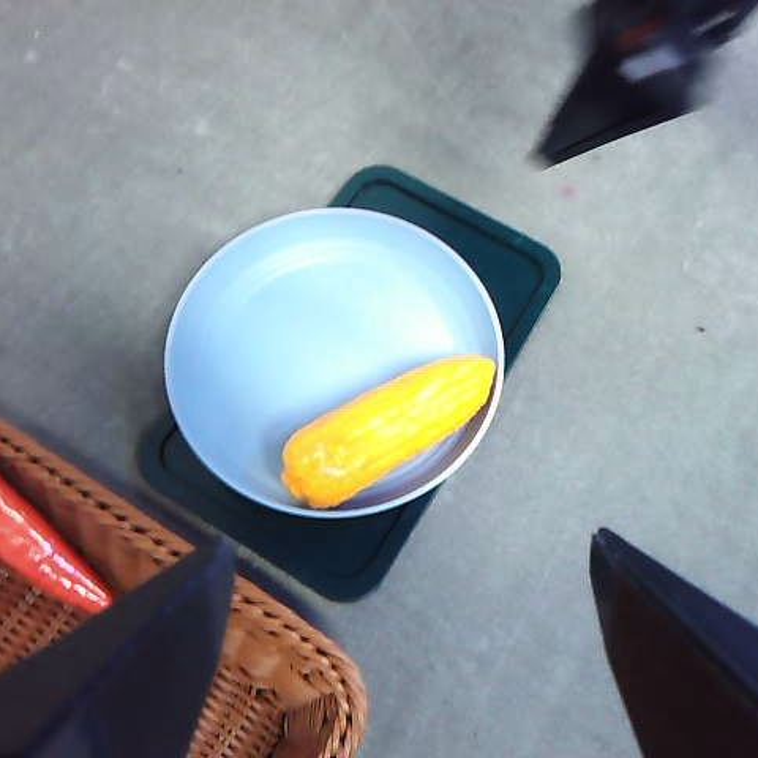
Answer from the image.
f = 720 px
- So is the corn at <390, 431> left of the fingers, or right of them?
- left
- So is the plate at <310, 316> left of the fingers, or right of them?
- left
- How far forward must the end effector still travel before its fingertips come level with the corn at <390, 431>?
- 0.263 m
- Would a 0.79 m advance of the TCP along its approach vector fall short of the plate at <310, 316>? (yes/no)
- no
